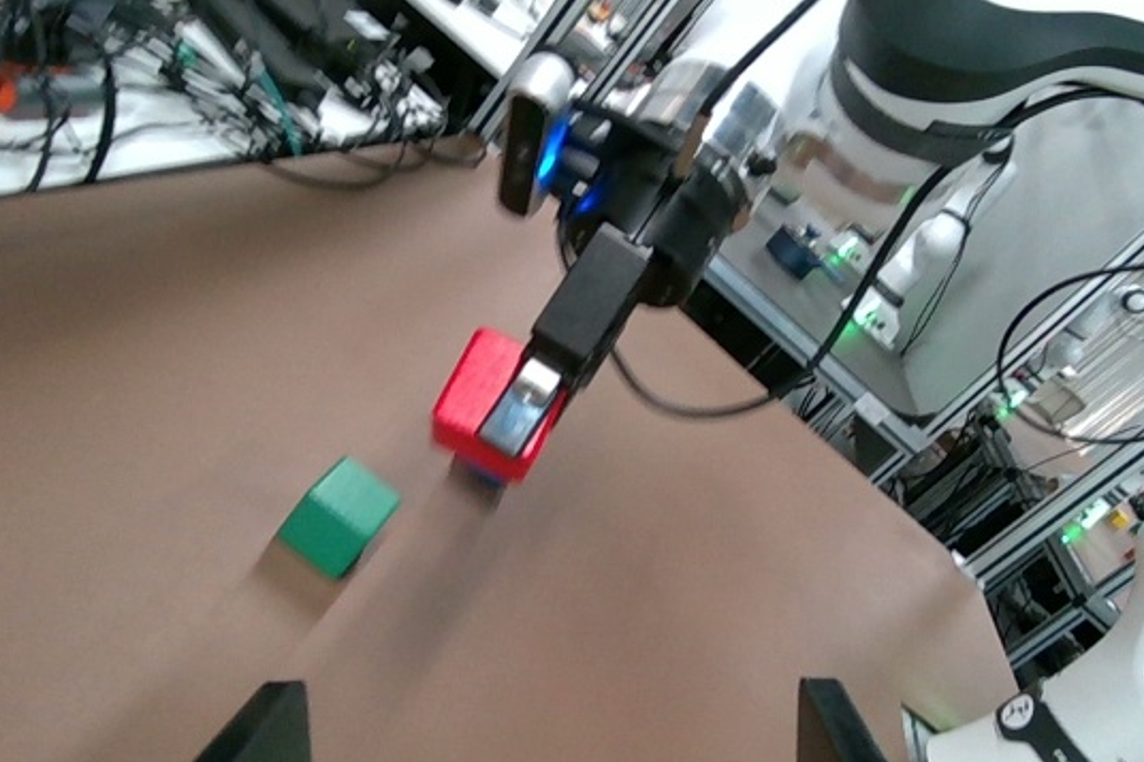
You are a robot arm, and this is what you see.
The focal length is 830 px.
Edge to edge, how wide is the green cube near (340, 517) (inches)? Around 2.8 inches.
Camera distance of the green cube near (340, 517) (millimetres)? Around 522 millimetres.
